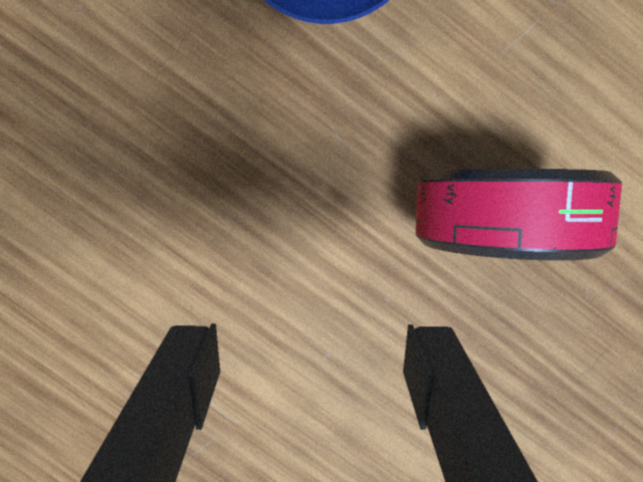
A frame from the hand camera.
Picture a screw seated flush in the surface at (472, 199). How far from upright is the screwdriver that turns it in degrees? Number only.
39
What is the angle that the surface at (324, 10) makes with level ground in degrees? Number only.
44
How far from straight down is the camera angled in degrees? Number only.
7
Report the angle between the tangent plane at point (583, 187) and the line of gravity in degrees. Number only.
78
